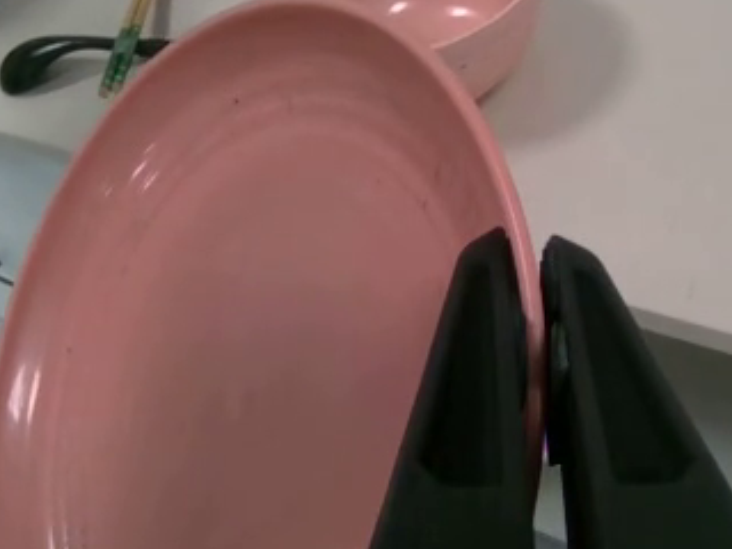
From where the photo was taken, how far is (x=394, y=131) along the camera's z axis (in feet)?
0.514

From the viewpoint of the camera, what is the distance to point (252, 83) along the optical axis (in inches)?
7.32

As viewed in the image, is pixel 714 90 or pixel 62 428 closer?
pixel 62 428

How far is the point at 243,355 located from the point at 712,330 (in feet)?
0.664

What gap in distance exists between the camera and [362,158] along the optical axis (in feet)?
0.537

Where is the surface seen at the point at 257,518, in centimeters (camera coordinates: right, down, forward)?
(-2.4, 5.5, 17.2)

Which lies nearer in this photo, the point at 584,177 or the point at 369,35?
the point at 369,35

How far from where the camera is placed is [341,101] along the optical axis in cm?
16.8

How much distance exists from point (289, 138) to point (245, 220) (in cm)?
2.4

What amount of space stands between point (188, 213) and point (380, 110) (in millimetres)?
68

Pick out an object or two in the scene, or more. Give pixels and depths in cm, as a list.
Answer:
- pink plate [252,325]: 18.4 cm

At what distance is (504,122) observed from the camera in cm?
39.7

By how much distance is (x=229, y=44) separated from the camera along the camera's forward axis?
0.184m

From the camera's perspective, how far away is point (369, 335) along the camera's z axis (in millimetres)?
158

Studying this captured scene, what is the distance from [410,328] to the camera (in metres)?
0.150

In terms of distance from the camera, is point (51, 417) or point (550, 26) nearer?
point (51, 417)

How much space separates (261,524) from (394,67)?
0.103 m

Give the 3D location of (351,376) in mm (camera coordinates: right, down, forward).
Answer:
(-3, 22, 160)
